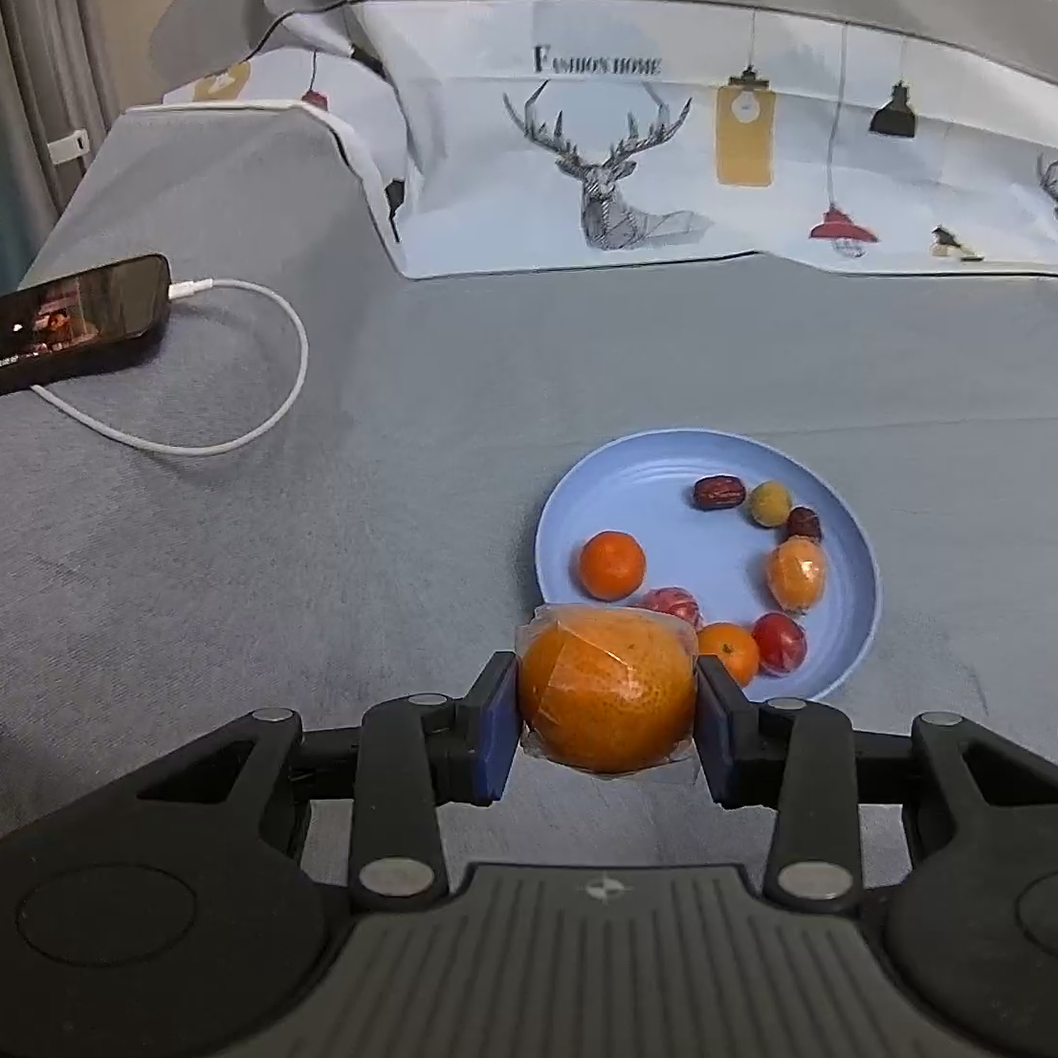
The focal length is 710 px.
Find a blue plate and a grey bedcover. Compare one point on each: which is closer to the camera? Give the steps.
Blue plate: pixel (622, 481), depth: about 43.8 cm
Grey bedcover: pixel (966, 357), depth: about 57.8 cm
Comparison: 43.8 < 57.8
Closer to the camera: blue plate
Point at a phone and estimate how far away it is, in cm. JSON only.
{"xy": [29, 333], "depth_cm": 24.4}
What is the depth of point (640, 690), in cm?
12.2
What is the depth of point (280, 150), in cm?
40.7
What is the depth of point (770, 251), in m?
0.646
